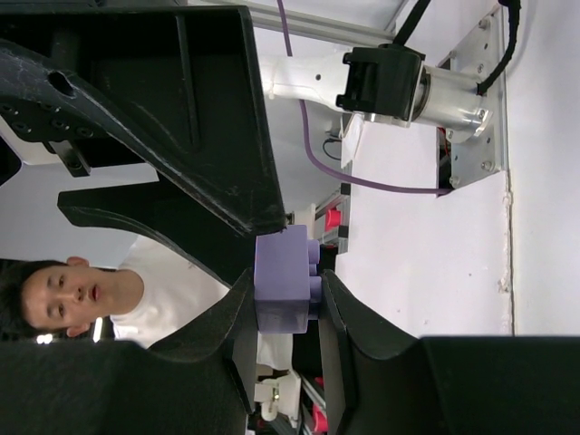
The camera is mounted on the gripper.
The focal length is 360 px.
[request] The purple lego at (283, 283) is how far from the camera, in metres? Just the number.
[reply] 0.120
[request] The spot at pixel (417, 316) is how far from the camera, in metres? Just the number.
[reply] 0.513
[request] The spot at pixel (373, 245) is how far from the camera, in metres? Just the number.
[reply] 0.708
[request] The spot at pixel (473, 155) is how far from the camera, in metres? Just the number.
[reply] 0.420
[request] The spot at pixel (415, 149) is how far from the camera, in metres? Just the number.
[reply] 0.576
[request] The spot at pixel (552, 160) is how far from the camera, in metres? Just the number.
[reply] 0.322
